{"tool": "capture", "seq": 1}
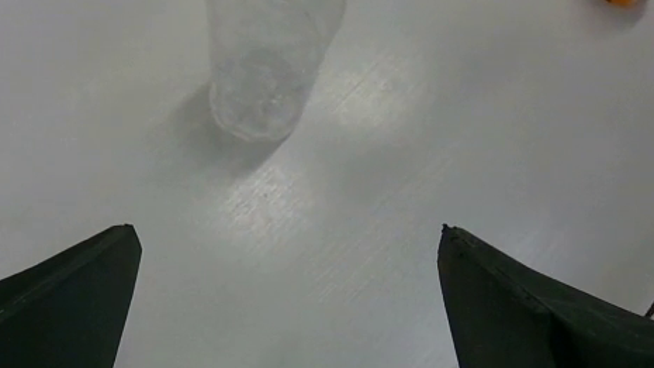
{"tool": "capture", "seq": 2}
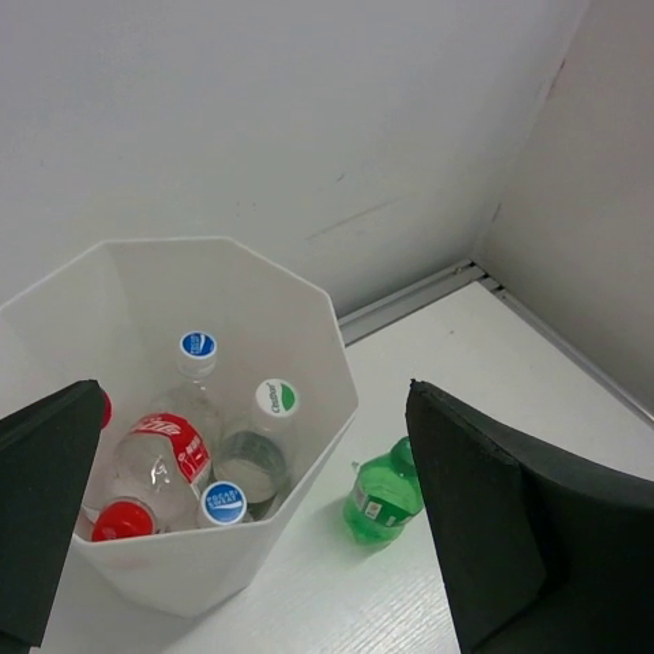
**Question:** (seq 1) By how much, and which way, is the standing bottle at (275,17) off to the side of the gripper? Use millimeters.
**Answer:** The left/right gap between the gripper fingers and the standing bottle at (275,17) measures 6 mm left.

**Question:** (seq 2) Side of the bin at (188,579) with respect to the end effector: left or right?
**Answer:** Relative to the gripper, the bin at (188,579) is on the left.

